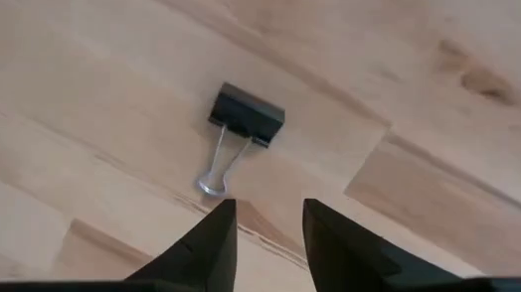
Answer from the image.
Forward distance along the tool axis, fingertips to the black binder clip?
5.2cm
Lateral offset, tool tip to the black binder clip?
Left: 0.9cm
